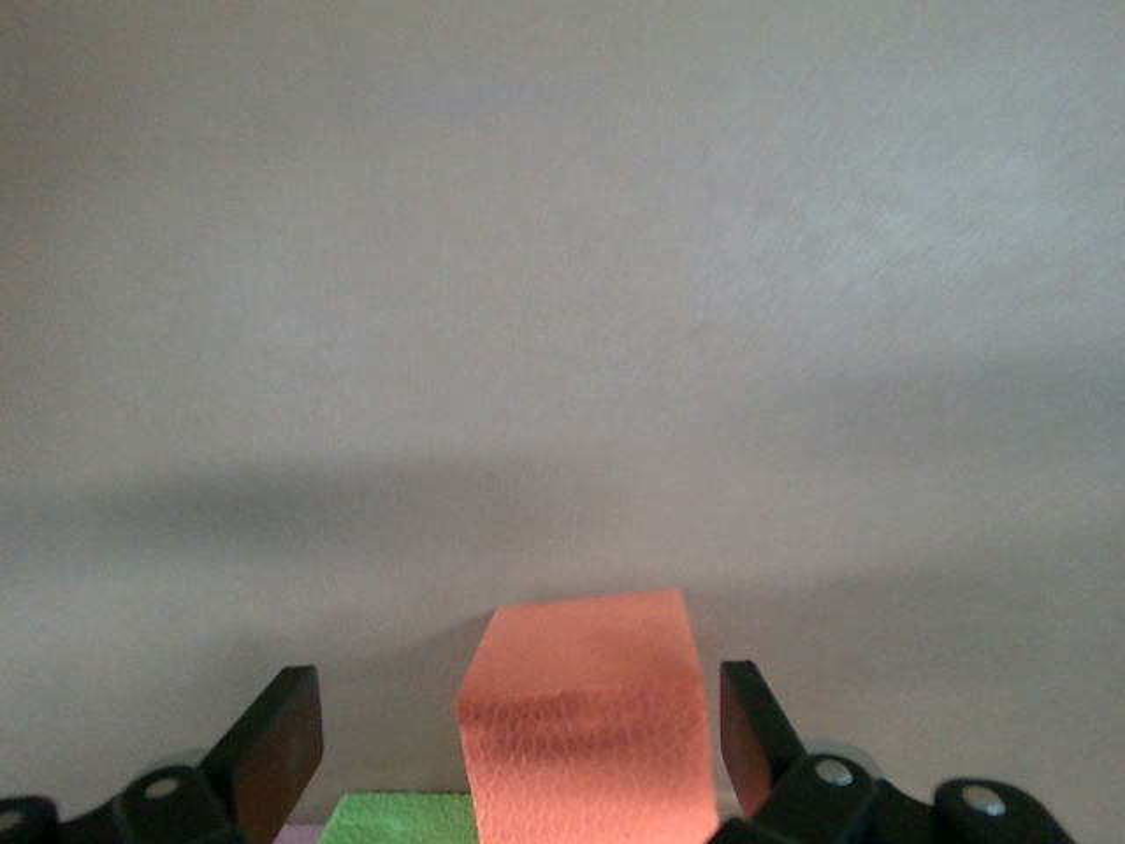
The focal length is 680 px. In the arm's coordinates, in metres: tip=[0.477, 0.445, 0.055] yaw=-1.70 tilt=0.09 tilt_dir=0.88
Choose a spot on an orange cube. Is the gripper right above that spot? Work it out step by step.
Orange cube: pixel (584, 720)
Where the gripper would land: (525, 661)
Gap right in the picture ≈ 0.015 m
Gap up in the picture ≈ -0.009 m
Picture right, in the arm's axes = (cos(yaw), sin(yaw)) = (cos(-1.70), sin(-1.70)) = (-0.129, -0.992)
Picture up, in the arm's axes = (-sin(yaw), cos(yaw)) = (0.992, -0.129)
Move = gap right * picture right + gap up * picture up = 0.015 * (-0.129, -0.992) + (-0.009) * (0.992, -0.129) = (-0.011, -0.014) m
New position = tip + move = (0.477, 0.445) + (-0.011, -0.014) = (0.466, 0.431) m
Length of the move = sqrt((-0.011)^2 + (-0.014)^2) = 0.018 m
Lined up (within 0.02 m)? 0.018 < 0.02, so yes
